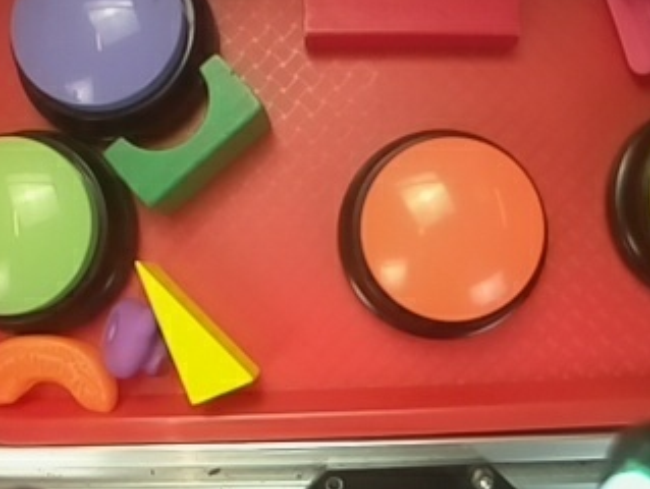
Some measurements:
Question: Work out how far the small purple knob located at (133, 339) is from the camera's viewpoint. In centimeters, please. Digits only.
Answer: 26.9

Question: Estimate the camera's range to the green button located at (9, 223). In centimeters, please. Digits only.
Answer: 25.3

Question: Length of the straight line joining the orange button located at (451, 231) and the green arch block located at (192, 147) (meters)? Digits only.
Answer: 0.107

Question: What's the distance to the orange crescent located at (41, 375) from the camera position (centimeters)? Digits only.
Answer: 26.9

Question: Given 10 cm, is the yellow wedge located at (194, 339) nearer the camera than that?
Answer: no

